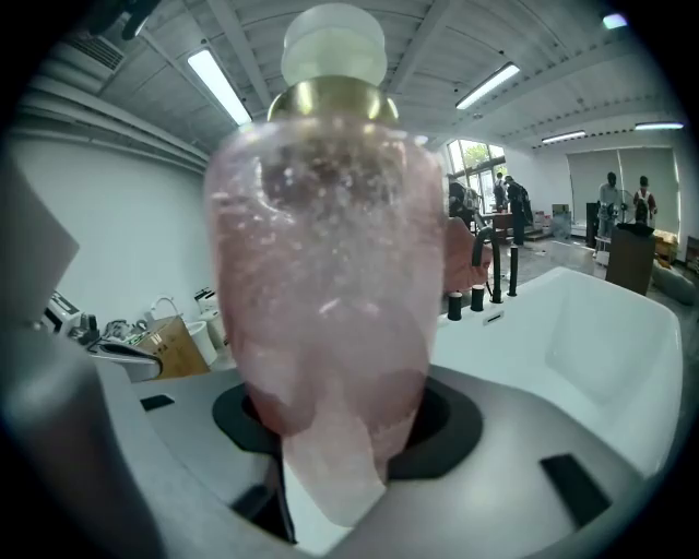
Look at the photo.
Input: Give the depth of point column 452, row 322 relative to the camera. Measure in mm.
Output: 481mm
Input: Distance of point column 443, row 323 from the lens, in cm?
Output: 48.5cm
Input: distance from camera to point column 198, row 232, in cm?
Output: 212.5cm
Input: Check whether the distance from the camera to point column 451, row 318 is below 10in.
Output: nope
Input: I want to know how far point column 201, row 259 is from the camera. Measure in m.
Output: 2.152m
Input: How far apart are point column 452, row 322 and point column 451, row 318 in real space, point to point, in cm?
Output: 1.6cm
